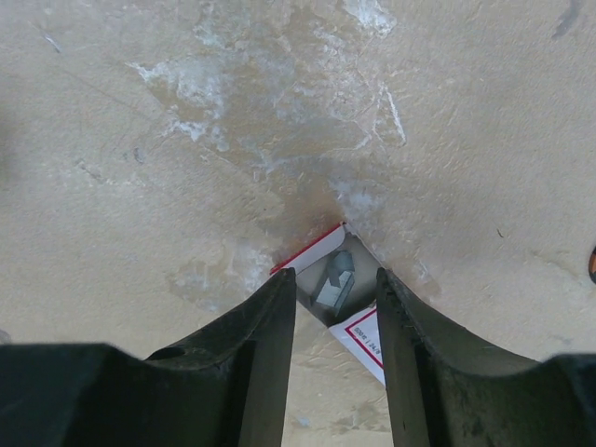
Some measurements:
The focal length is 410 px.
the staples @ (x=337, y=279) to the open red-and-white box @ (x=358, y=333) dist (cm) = 2.9
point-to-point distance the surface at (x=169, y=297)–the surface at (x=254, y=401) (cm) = 11.9
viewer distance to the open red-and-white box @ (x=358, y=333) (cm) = 18.6
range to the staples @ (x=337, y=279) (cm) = 17.8
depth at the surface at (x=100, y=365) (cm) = 3.6
